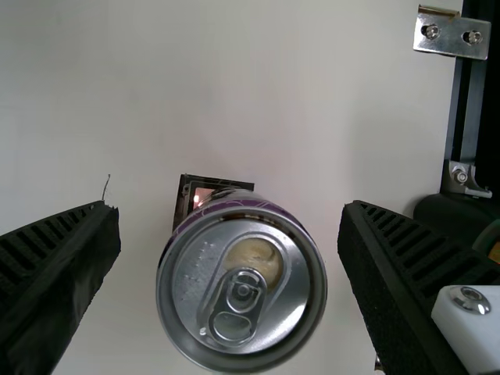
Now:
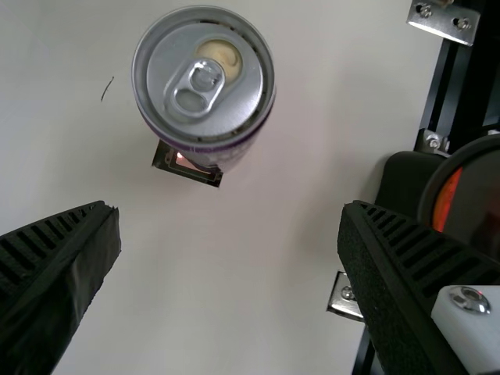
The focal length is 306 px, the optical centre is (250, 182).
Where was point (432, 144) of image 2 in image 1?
[459, 178]
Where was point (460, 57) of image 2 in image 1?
[475, 73]
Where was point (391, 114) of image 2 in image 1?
[411, 153]
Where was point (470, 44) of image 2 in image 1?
[484, 57]
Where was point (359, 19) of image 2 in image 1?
[362, 55]
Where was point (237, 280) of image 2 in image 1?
hidden
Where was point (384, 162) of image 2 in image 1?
[413, 208]
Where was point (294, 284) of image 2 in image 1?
[339, 349]
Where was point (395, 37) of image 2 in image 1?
[404, 68]
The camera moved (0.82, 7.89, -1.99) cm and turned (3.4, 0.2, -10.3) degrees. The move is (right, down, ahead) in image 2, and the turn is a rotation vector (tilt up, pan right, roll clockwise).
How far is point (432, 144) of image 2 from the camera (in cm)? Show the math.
Match in image 1: (459, 178)
Lens distortion: small
Corrected for the turn = (459, 178) rotated by (-3.4, -0.2, 10.3) degrees = (454, 234)
Parallax in y = 234 - 144 = 90 px
Pixels from centre = 234 - 182 = 52 px
Depth = (focal length * move down - pixels from centre * move ahead) / parallax = (306 * 7.89 - 52 * (-1.99)) / 90 = (2414.34 - (-103.48)) / 90 = 2517.82 / 90 = 28.0 cm
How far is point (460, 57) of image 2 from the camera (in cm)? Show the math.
Match in image 1: (475, 73)
Lens distortion: small
Corrected for the turn = (475, 73) rotated by (-3.4, -0.2, 10.3) degrees = (484, 134)
Parallax in y = 134 - 57 = 77 px
Pixels from centre = 134 - 182 = -48 px
Depth = (focal length * move down - pixels from centre * move ahead) / parallax = (306 * 7.89 - (-48) * (-1.99)) / 77 = (2414.34 - 95.52) / 77 = 2318.82 / 77 = 30.1 cm
